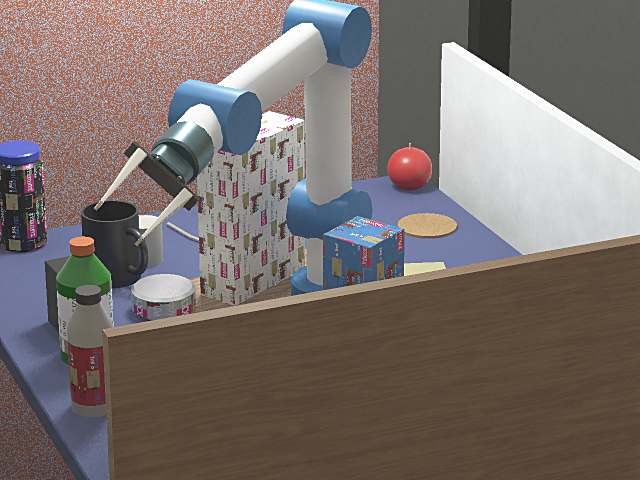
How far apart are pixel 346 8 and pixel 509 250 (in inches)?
20.29

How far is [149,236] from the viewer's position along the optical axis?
284.2 centimetres

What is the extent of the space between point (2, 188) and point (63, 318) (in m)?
0.373

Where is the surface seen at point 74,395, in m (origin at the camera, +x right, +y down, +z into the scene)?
(-0.293, 0.186, 2.455)

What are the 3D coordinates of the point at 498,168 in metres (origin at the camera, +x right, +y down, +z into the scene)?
(0.263, -0.105, 3.029)

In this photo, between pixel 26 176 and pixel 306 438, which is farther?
pixel 26 176

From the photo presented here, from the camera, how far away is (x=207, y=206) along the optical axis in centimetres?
271.3

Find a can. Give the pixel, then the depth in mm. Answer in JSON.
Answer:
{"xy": [163, 297], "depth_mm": 2685}

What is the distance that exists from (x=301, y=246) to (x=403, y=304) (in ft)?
2.046

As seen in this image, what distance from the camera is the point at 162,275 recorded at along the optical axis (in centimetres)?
274.9

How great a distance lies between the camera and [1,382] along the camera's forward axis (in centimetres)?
324.6

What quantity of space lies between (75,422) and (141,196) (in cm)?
82.9

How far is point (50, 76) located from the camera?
3.089m

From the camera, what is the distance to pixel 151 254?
285.4 centimetres

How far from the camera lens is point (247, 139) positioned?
2.503 meters

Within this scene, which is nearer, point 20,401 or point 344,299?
point 344,299

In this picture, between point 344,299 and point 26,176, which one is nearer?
point 344,299

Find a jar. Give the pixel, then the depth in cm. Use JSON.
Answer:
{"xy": [22, 197], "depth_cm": 287.1}

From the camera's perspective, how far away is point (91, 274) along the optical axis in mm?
2540
